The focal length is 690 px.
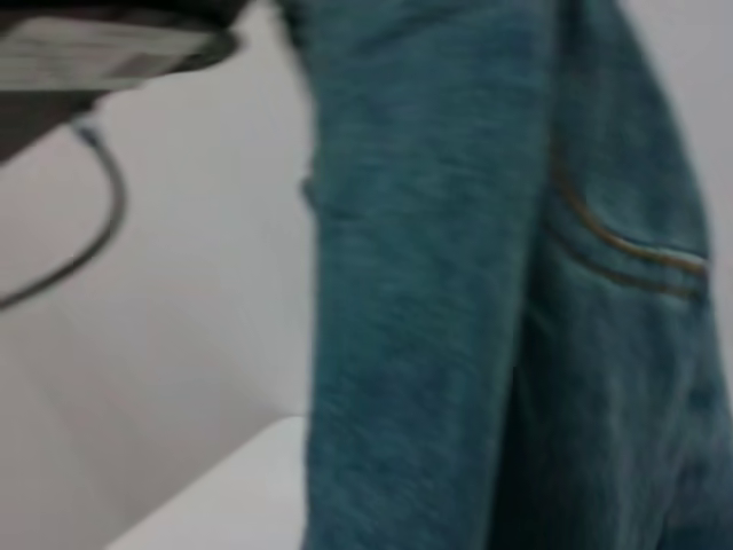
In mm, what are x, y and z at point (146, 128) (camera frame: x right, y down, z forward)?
(-210, -137, 645)

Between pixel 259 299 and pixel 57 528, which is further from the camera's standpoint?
pixel 57 528

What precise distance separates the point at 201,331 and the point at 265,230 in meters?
0.213

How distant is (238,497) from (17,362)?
2.435 feet

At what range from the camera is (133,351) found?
90.0cm

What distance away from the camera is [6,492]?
1138 mm

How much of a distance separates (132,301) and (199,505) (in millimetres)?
296

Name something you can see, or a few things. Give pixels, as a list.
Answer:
- hanging denim [458, 288]

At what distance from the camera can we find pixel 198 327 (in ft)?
2.533

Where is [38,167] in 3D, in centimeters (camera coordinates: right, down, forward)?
(-40.0, -13.0, 83.5)

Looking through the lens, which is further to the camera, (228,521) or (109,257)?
(109,257)

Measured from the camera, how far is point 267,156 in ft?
1.842

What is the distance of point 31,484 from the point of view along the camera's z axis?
1165 millimetres

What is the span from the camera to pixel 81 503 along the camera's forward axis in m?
1.213

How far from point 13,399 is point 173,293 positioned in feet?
1.918

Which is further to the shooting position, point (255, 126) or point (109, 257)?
point (109, 257)

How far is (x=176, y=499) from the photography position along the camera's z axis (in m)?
0.682

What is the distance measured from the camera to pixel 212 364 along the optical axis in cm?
79.3
